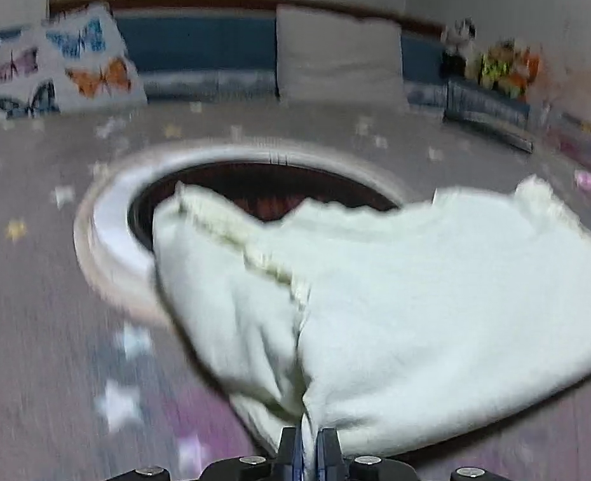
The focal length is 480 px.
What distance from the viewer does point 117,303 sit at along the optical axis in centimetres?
26.4

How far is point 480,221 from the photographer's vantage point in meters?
0.360

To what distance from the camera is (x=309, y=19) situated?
6.120 feet

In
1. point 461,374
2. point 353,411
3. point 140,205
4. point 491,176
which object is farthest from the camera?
point 491,176

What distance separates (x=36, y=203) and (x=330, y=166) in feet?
0.960

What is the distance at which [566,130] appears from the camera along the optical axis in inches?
60.66

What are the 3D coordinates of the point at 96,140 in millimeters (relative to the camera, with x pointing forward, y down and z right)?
(493, -118, -221)

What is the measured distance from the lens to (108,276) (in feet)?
0.936

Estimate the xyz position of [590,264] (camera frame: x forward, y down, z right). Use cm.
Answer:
(33.1, 1.0, 23.8)

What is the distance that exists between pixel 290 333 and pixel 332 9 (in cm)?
269.4

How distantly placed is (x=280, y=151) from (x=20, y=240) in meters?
0.290

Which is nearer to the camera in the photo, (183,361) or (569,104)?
(183,361)

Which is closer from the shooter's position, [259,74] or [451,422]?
[451,422]

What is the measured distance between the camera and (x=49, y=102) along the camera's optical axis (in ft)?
4.553

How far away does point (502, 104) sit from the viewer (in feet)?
6.285

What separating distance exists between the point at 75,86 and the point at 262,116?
1155 mm

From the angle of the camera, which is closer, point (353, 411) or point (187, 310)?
point (353, 411)

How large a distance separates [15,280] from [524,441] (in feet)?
1.045

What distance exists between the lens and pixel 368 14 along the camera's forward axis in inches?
100.38

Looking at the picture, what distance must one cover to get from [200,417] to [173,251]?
3.67 inches

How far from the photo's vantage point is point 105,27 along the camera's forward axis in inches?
60.94

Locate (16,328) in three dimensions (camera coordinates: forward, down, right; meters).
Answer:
(0.234, 0.044, -0.160)

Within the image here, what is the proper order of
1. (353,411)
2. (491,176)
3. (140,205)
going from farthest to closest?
(491,176) > (140,205) > (353,411)
